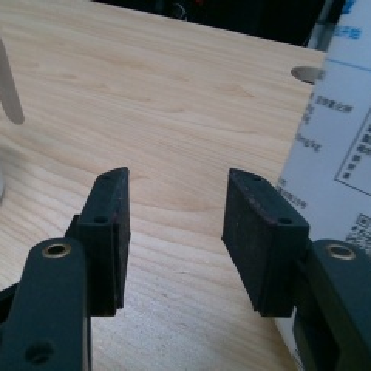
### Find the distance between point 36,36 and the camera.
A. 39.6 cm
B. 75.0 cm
A. 39.6 cm

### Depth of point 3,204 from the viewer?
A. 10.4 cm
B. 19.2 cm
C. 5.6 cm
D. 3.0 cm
B. 19.2 cm

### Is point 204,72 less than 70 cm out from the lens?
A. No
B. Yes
B. Yes

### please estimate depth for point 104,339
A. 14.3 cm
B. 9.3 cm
A. 14.3 cm

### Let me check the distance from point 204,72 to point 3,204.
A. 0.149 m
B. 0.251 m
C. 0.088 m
B. 0.251 m

